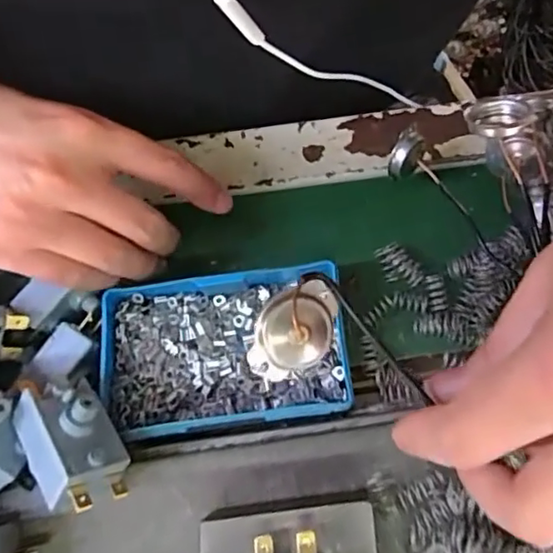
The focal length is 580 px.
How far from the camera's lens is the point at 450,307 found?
0.293m

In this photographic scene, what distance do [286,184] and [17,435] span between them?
0.172 metres

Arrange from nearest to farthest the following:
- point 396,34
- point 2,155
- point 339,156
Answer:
point 2,155, point 396,34, point 339,156

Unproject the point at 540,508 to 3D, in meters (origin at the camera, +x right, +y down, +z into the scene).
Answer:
(0.074, 0.062, 0.164)

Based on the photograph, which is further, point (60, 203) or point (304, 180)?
point (304, 180)

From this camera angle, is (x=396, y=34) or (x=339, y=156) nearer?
(x=396, y=34)

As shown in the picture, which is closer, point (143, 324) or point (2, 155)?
point (2, 155)

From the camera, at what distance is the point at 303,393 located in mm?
288

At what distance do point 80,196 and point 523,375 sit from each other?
192 millimetres

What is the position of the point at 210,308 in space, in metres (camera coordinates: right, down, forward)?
(-0.032, 0.013, 0.309)

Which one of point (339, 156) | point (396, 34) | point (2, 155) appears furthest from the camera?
point (339, 156)

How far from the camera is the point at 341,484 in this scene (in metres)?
0.263

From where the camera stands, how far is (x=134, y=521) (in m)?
0.270

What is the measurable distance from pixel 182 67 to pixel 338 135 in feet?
0.307

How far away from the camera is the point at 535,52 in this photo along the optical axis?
0.703 m

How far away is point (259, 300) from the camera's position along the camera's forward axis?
0.310 meters

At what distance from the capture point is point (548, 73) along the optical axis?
2.260ft

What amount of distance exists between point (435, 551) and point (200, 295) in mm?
158

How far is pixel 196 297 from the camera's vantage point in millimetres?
310

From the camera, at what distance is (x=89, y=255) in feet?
0.876

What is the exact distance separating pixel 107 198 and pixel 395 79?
171mm

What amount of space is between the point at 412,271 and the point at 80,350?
6.60 inches

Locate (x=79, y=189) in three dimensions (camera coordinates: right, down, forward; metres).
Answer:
(-0.082, -0.040, 0.257)
